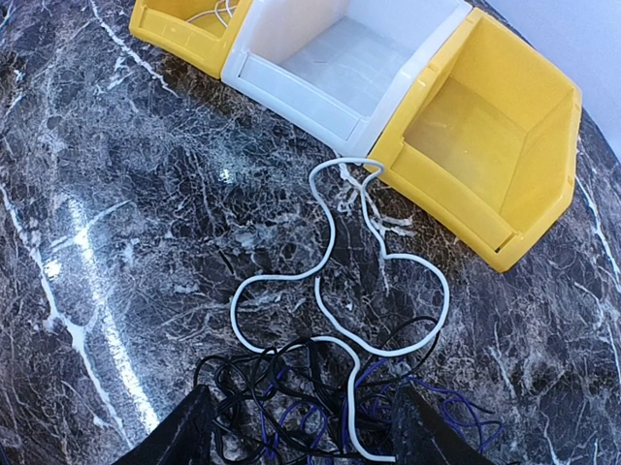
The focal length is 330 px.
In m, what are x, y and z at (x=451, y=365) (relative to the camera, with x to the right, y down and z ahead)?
(0.101, 0.089, 0.195)

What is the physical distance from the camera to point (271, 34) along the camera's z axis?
214 mm

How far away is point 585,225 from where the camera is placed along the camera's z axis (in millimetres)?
246

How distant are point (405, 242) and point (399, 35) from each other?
210mm

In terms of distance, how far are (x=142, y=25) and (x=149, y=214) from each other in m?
0.172

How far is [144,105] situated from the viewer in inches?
9.38

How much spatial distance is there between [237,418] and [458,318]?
15.8 cm

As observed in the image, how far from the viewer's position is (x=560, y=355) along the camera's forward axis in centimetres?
20.3

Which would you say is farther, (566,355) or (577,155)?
(577,155)

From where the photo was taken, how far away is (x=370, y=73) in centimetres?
26.7

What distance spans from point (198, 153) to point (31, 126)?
0.581ft

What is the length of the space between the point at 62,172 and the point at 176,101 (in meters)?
0.109

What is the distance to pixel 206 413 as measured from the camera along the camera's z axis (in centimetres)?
8.5

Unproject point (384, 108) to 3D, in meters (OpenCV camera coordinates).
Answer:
(0.049, -0.074, 0.183)

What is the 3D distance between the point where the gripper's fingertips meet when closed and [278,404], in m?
0.100

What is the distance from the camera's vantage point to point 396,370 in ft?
0.631

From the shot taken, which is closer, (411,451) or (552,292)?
(411,451)

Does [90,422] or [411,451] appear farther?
[90,422]

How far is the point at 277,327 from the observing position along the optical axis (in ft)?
0.639

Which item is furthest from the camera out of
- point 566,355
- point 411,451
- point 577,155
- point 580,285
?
point 577,155

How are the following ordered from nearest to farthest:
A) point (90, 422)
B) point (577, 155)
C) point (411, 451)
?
point (411, 451) < point (90, 422) < point (577, 155)

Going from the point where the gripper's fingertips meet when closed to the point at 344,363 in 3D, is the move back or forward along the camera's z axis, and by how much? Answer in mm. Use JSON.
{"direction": "forward", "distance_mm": 98}

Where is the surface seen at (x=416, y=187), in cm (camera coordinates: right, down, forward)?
(7.1, -2.8, 19.5)

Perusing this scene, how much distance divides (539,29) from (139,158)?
21.37 inches

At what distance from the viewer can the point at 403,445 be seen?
0.261 ft

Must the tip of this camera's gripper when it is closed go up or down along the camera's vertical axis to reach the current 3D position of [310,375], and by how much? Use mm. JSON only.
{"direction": "down", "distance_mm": 33}

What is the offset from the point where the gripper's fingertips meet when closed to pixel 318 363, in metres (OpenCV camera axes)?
(0.010, 0.026, 0.096)
